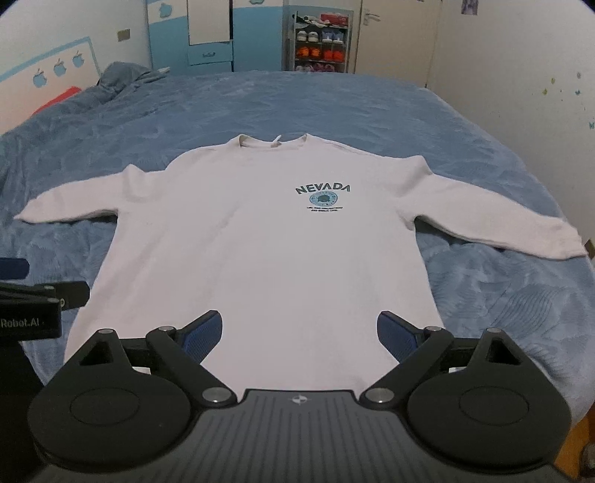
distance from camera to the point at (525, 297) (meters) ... 0.31
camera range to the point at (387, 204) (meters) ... 0.41
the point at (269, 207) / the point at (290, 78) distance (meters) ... 0.90
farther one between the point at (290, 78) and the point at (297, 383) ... point at (290, 78)
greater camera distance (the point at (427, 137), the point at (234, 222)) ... point at (427, 137)
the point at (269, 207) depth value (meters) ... 0.41
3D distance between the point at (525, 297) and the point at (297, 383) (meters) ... 0.35
